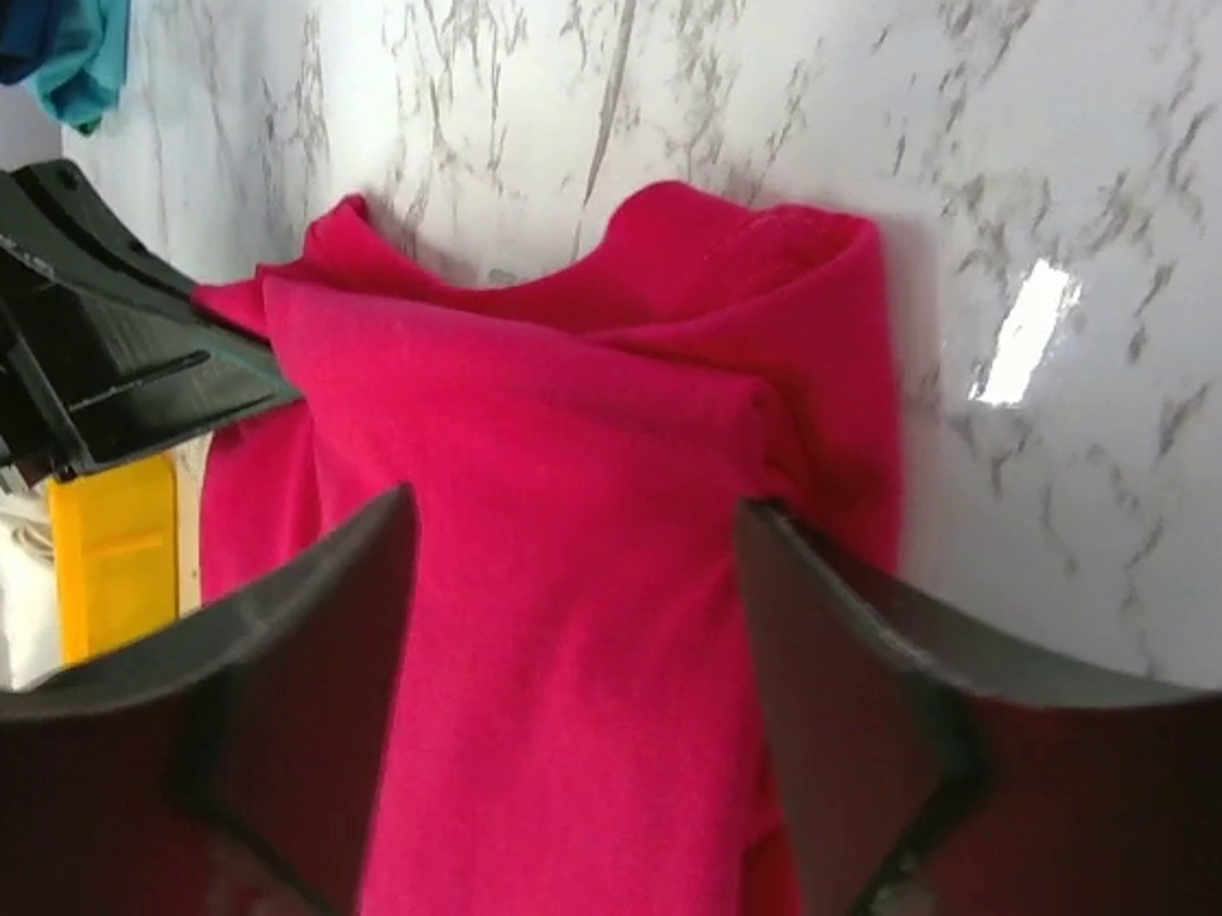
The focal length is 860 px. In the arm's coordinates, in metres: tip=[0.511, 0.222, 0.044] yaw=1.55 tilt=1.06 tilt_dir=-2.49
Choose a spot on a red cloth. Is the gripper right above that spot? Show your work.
Red cloth: at (578, 423)
Spot straight below the gripper: (628, 500)
Offset right in the image: about -0.009 m
Offset up in the image: about 0.014 m
Image right, in the arm's axes = (cos(yaw), sin(yaw)) = (cos(1.55), sin(1.55)) = (0.021, 1.000)
Image up, in the arm's axes = (-sin(yaw), cos(yaw)) = (-1.000, 0.021)
Move = offset right * image right + offset up * image up = -0.009 * (0.021, 1.000) + 0.014 * (-1.000, 0.021) = (-0.014, -0.009) m
Target = tip + move = (0.511, 0.222) + (-0.014, -0.009) = (0.497, 0.213) m
Length of the move = sqrt((-0.014)^2 + (-0.009)^2) = 0.017 m
Lined up (within 0.02 m)? 0.017 < 0.02, so yes
